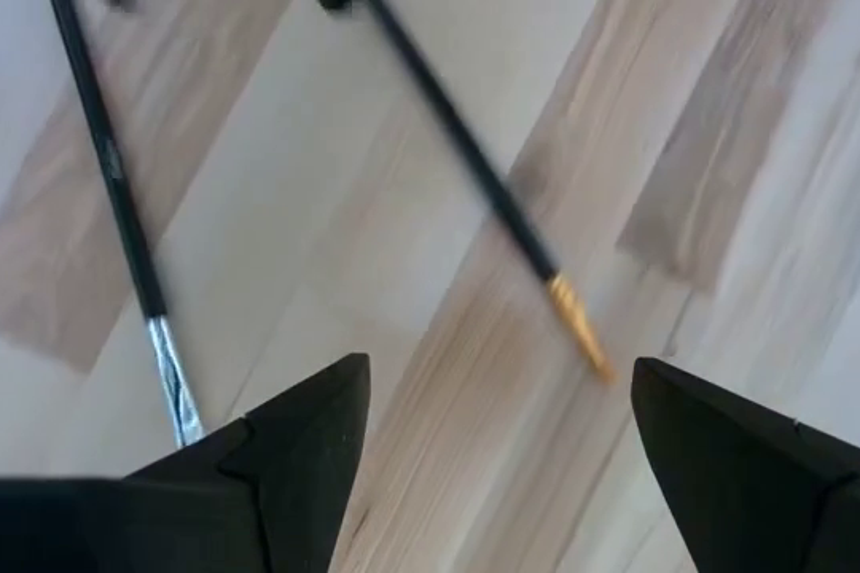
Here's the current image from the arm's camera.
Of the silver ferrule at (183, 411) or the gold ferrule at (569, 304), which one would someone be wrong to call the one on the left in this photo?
The gold ferrule.

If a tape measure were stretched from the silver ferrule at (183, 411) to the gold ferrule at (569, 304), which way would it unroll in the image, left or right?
Right.

